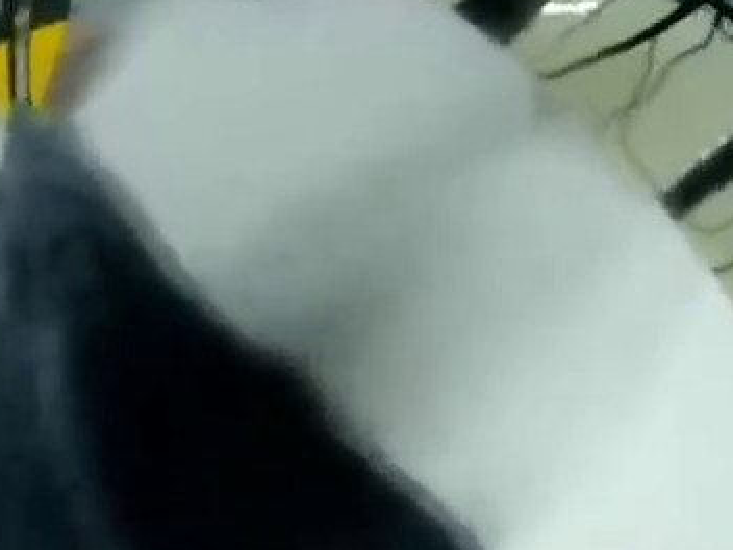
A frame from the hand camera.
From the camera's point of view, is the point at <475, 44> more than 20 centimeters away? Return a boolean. True
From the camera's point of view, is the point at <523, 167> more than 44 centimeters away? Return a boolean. False
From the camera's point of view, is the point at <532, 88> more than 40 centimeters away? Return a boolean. False
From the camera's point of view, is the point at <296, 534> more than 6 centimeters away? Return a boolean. True
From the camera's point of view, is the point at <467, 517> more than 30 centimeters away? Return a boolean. False
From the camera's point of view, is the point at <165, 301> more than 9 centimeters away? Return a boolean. True
